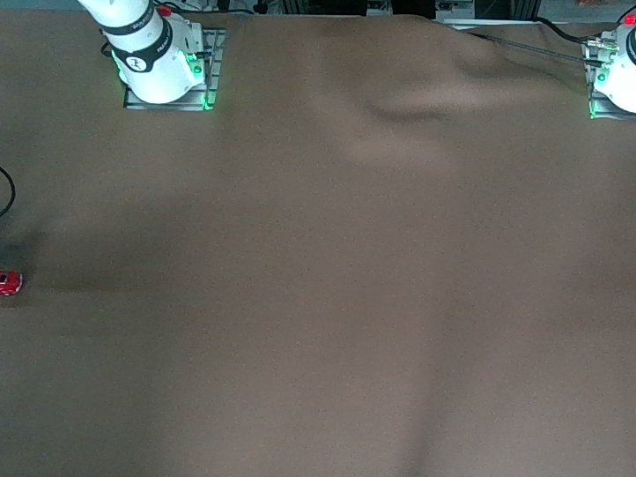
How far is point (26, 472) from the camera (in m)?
1.01
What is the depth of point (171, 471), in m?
1.01
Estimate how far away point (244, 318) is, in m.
1.10
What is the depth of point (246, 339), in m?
1.09
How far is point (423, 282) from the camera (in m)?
1.12
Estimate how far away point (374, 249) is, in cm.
114.6
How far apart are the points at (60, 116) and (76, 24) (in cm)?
24.8
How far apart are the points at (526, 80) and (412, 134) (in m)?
0.29
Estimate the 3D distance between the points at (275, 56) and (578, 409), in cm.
99.6
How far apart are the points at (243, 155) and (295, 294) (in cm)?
33.9
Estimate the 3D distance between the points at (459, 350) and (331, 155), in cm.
49.5
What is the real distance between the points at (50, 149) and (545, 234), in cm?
105.3
